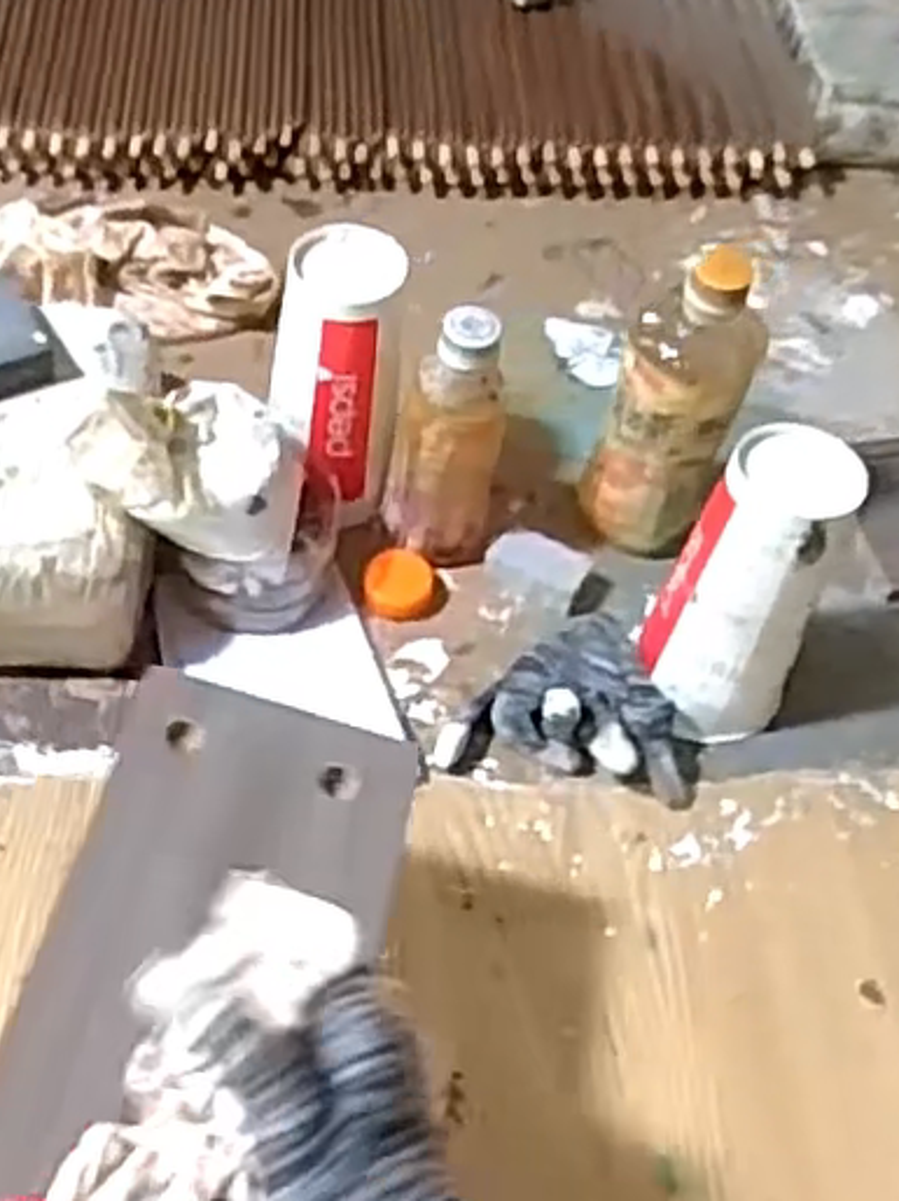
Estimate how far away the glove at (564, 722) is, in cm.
74.4
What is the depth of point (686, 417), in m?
0.740
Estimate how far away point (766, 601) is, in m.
0.672
